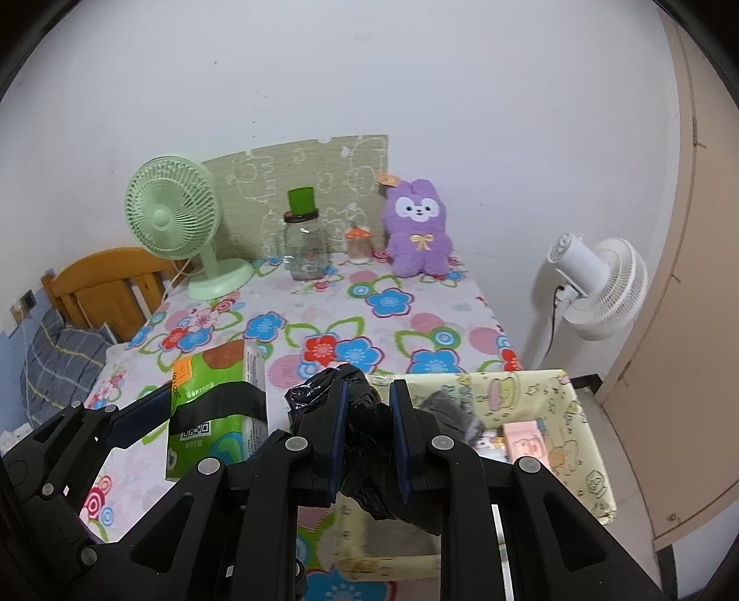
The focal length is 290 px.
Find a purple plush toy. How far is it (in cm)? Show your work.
Pixel: (414, 216)
Opposite edges: (389, 233), (445, 224)
Apparent size = sqrt((445 - 389)^2 + (233 - 224)^2) = 57 px
Actual size ≈ 11.7 cm
Depth = focal length * actual size / apparent size = 290 * 11.7 / 57 = 59.5 cm
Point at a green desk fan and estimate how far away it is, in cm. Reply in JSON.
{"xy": [173, 207], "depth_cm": 39.0}
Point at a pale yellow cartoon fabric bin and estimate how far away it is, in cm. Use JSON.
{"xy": [501, 397], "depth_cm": 23.2}
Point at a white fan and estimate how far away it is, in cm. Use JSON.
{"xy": [604, 295], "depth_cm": 49.9}
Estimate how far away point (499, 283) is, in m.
0.75
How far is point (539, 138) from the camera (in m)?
0.50
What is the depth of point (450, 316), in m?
0.46
